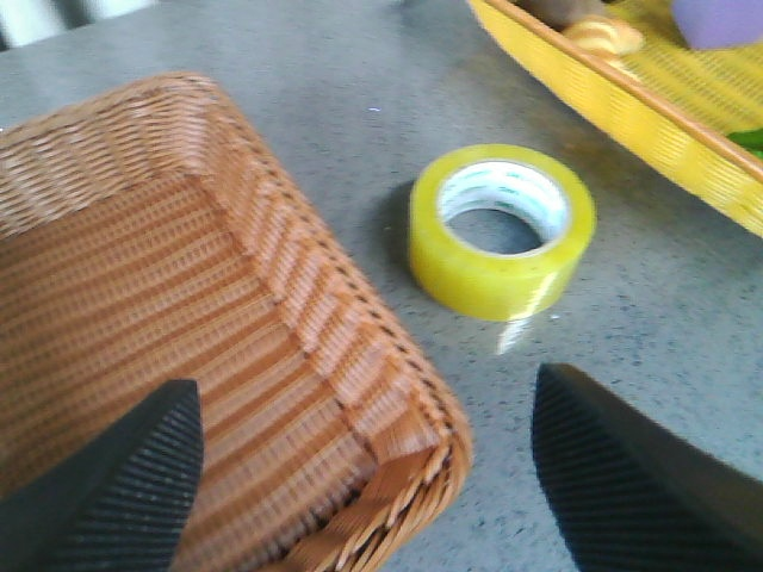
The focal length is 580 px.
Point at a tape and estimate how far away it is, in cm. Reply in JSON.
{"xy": [518, 181], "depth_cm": 39.5}
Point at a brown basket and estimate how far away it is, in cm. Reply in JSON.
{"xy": [165, 255], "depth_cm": 38.7}
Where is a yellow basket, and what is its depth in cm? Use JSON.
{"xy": [674, 116], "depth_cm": 38.8}
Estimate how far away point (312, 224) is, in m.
0.338
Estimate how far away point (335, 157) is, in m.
0.459
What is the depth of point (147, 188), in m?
0.419
